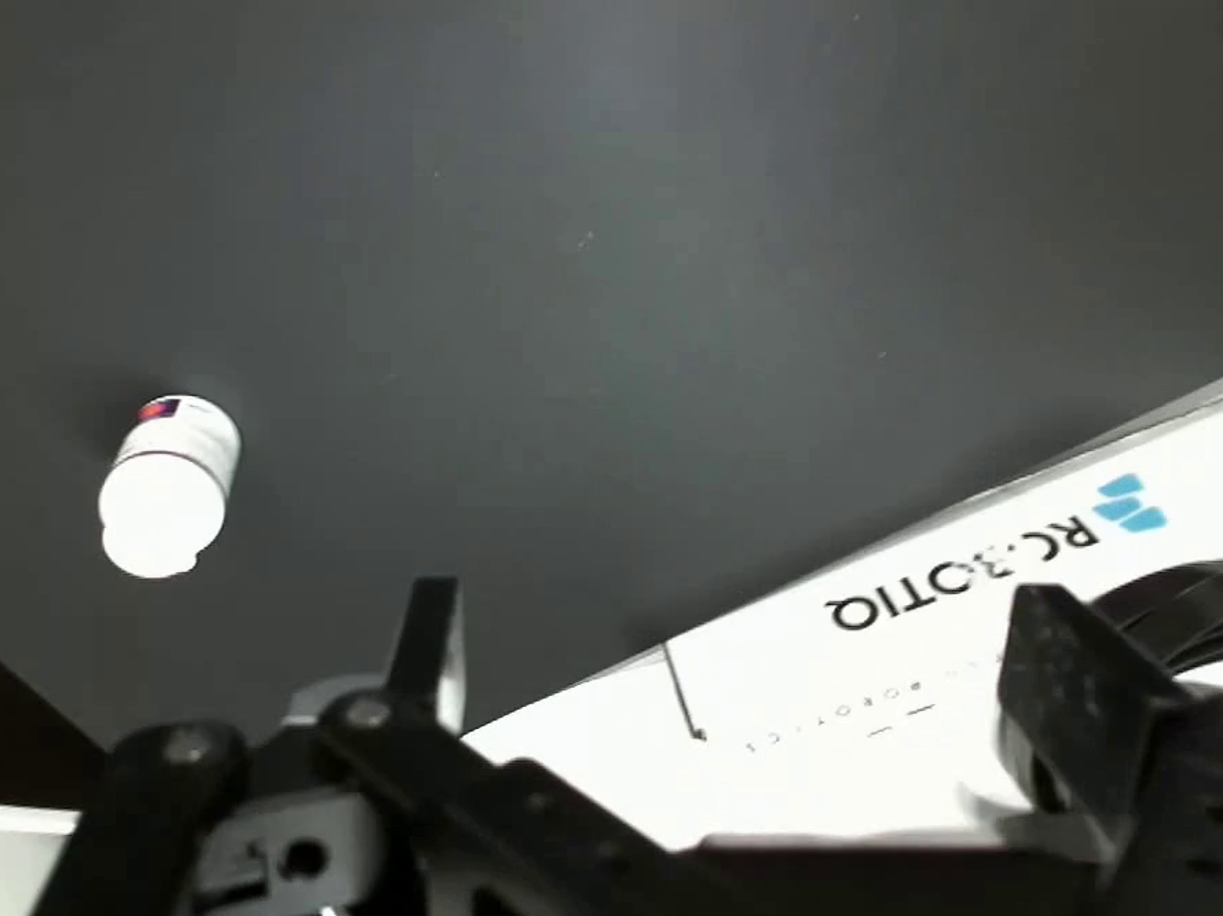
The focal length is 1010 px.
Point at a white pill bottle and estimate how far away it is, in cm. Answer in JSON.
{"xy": [168, 483], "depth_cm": 47.4}
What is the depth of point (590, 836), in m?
0.087
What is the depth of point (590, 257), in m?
0.526
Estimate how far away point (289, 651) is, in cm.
63.8
